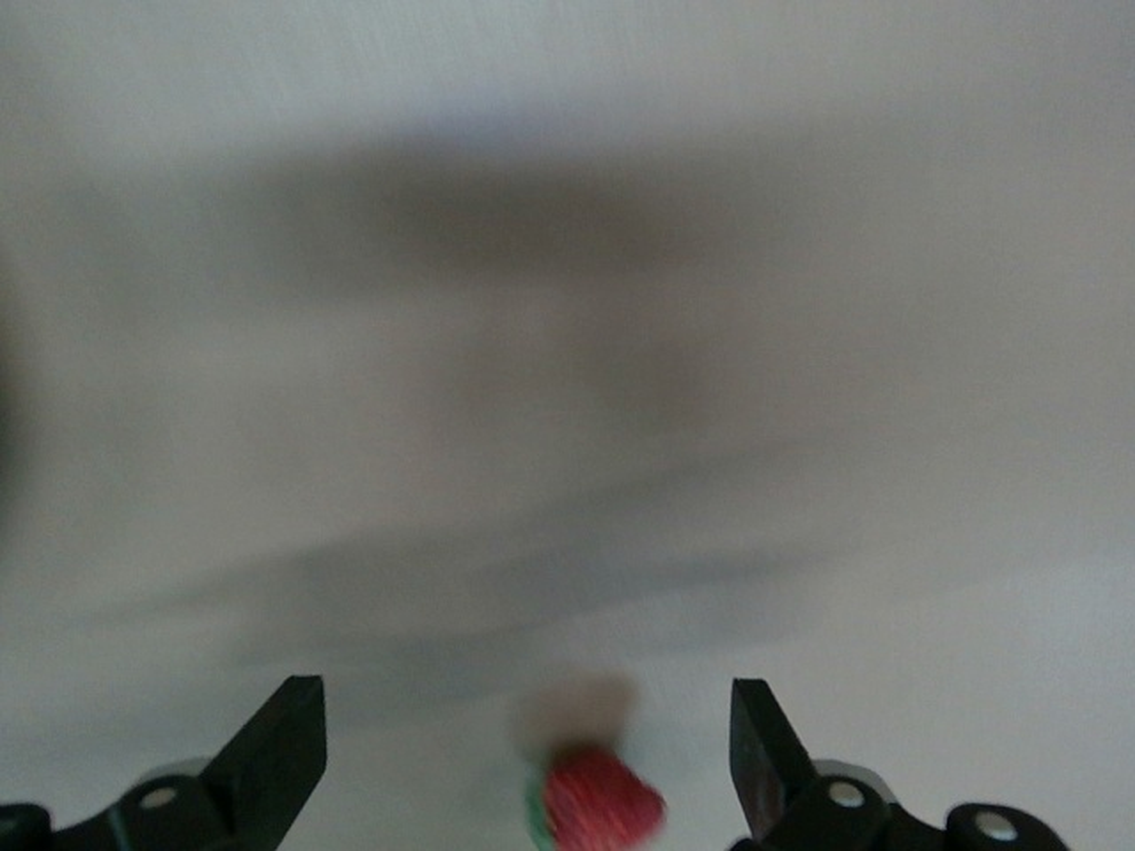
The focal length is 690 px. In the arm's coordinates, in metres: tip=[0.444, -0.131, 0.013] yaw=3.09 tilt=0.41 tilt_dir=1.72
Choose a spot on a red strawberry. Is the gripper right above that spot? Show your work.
Red strawberry: at (600, 807)
Where the gripper would land: (527, 633)
Error right in the image ≈ 0.017 m
Error up in the image ≈ -0.047 m
Image right, in the arm's axes = (cos(yaw), sin(yaw)) = (cos(3.09), sin(3.09)) = (-0.999, 0.052)
Image up, in the arm's axes = (-sin(yaw), cos(yaw)) = (-0.052, -0.999)
Move = error right · image right + error up · image up = 0.017 · (-0.999, 0.052) + (-0.047) · (-0.052, -0.999) = (-0.015, 0.048) m
Goal = tip + move = (0.444, -0.131) + (-0.015, 0.048) = (0.429, -0.083) m
Length of the move = √((-0.015)² + 0.048²) = 0.050 m
Lined up (within 0.02 m)? 0.050 ≥ 0.02, so no
